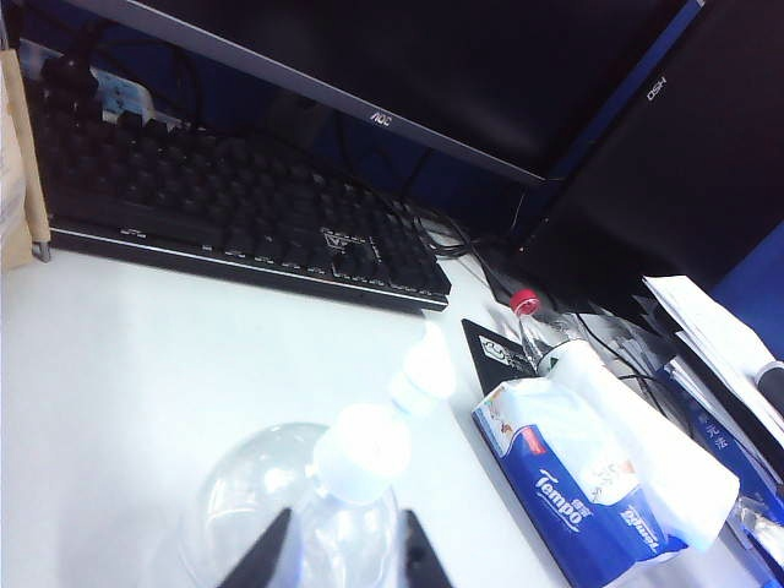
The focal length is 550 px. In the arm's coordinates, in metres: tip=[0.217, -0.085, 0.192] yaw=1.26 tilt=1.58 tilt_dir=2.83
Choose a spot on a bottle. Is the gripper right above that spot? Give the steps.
Bottle: at (263, 491)
Going straight down, the gripper lands: below the image
Error right in the image ≈ 0.005 m
Error up in the image ≈ 0.082 m
Image right, in the arm's axes = (cos(yaw), sin(yaw)) = (cos(1.26), sin(1.26)) = (0.306, 0.952)
Image up, in the arm's axes = (-sin(yaw), cos(yaw)) = (-0.952, 0.306)
Move = error right × image right + error up × image up = 0.005 × (0.306, 0.952) + 0.082 × (-0.952, 0.306) = (-0.077, 0.030) m
Goal = tip + move = (0.217, -0.085) + (-0.077, 0.030) = (0.140, -0.055) m
Distance to move = √((-0.077)² + 0.030²) = 0.083 m
Lined up (within 0.02 m)? 0.083 ≥ 0.02, so no
